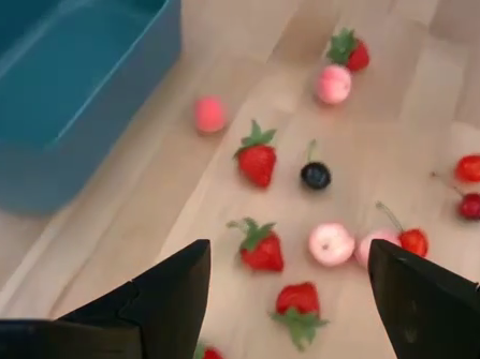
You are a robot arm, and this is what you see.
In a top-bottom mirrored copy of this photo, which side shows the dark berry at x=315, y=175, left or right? Right
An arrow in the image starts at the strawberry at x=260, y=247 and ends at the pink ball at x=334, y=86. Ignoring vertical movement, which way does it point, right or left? Right
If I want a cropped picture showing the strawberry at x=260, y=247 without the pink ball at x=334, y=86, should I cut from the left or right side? Right
